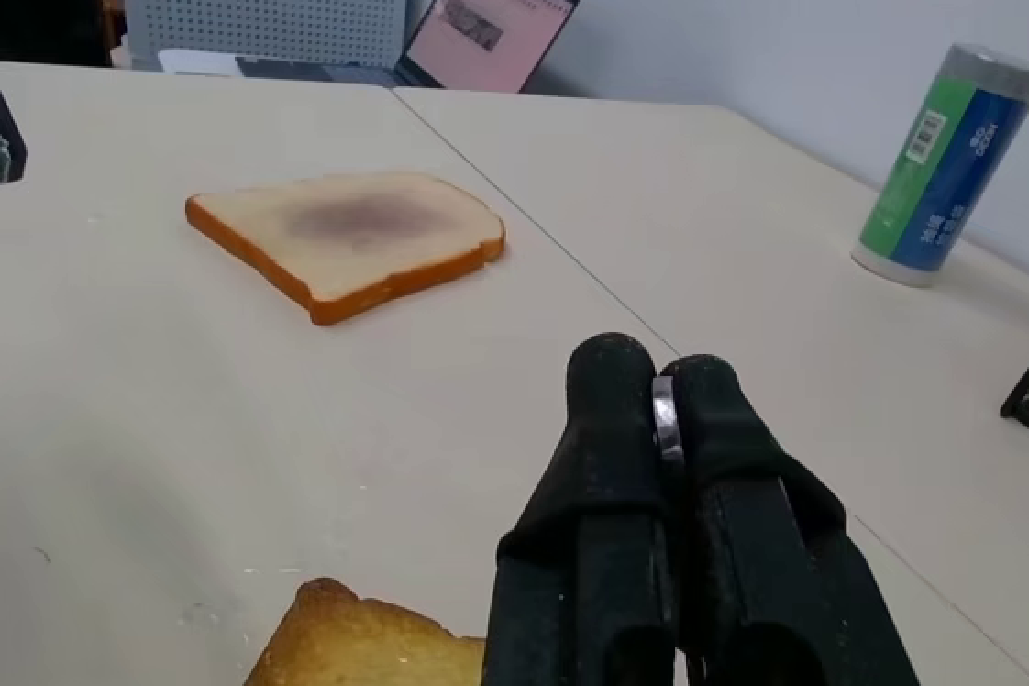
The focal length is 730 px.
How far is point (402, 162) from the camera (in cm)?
46.0
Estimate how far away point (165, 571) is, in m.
0.18
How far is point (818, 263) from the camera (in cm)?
47.7
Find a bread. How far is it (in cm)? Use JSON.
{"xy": [343, 243], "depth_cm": 32.8}
